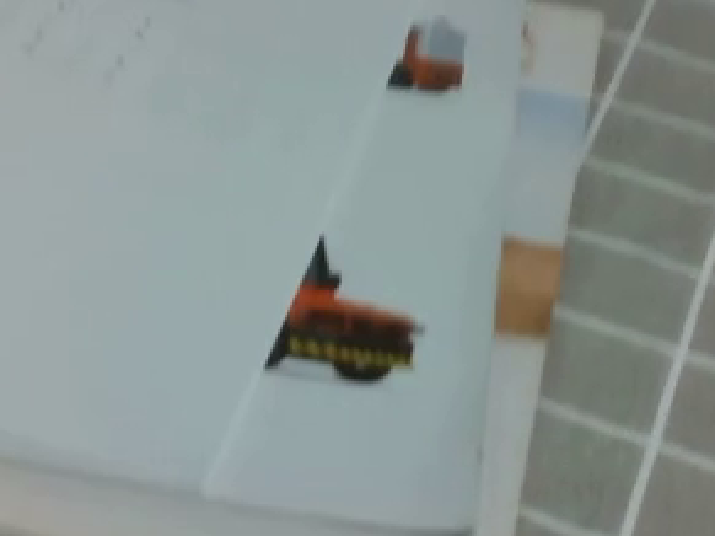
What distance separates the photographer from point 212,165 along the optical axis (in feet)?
1.408

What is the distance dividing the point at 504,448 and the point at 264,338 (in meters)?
0.067

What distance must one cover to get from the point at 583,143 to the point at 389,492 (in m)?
0.177

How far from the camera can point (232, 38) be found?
0.480 m

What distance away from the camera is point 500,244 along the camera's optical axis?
424 mm

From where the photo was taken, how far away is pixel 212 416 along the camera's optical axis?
13.97 inches

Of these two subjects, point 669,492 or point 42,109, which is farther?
point 42,109

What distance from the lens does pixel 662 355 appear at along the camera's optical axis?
41.1 centimetres

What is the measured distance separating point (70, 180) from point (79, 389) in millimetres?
79

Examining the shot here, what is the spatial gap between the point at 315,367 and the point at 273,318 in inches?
0.79

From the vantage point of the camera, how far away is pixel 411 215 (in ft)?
1.404

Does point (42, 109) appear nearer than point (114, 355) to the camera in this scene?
No

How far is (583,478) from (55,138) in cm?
17.6

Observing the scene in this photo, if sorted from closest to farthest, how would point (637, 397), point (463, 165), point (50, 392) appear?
point (50, 392), point (637, 397), point (463, 165)

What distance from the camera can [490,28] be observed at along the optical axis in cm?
51.3

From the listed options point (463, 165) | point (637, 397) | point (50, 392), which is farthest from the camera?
point (463, 165)

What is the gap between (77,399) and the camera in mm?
351

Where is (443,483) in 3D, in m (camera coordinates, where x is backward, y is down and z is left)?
(-0.349, 0.051, -0.020)

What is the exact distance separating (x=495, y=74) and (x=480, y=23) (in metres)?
0.031

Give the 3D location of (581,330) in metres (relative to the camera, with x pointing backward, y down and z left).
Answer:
(-0.413, 0.017, -0.062)

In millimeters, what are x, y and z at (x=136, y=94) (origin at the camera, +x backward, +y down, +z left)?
(-448, -52, 66)

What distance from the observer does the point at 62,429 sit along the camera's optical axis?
34.3cm

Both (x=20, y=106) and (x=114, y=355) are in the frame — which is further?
(x=20, y=106)
